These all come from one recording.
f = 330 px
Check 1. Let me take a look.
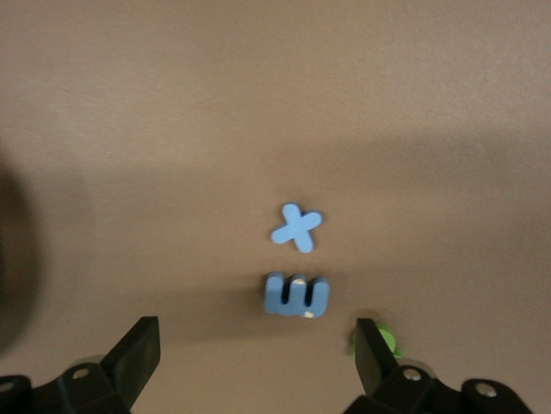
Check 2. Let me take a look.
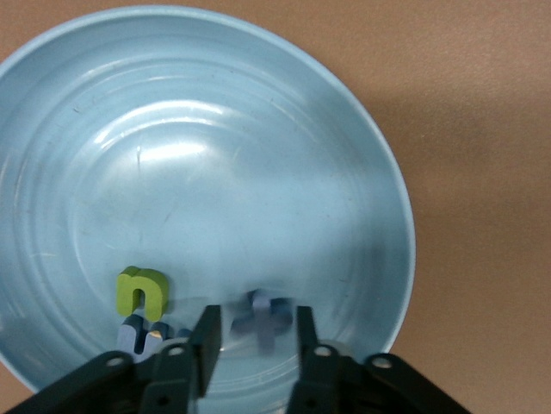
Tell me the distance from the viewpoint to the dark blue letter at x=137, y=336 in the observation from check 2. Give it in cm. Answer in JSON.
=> {"answer_cm": 16.7}
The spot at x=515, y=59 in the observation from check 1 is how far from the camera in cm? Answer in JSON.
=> {"answer_cm": 17.2}
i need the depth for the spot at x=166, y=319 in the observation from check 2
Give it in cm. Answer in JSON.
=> {"answer_cm": 17.1}
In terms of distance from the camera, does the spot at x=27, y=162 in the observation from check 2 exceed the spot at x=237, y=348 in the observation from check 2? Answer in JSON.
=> {"answer": false}
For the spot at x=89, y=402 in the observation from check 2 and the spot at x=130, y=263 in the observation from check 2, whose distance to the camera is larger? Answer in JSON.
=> {"answer": "spot at x=130, y=263 in the observation from check 2"}
